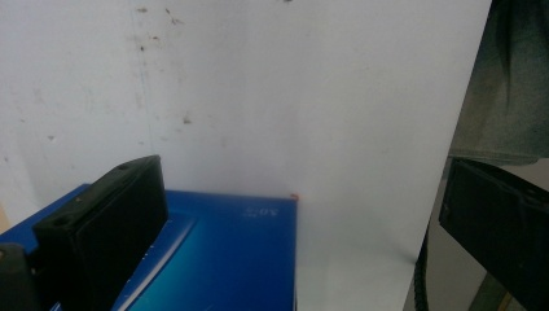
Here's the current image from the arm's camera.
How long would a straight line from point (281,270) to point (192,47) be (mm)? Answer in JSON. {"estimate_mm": 203}
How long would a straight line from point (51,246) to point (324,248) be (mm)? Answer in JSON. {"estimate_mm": 299}
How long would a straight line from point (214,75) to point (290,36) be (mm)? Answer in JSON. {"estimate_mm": 77}
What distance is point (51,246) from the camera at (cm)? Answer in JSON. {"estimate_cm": 5.8}
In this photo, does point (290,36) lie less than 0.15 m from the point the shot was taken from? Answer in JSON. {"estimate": false}
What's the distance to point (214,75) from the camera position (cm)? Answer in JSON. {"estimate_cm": 25.9}
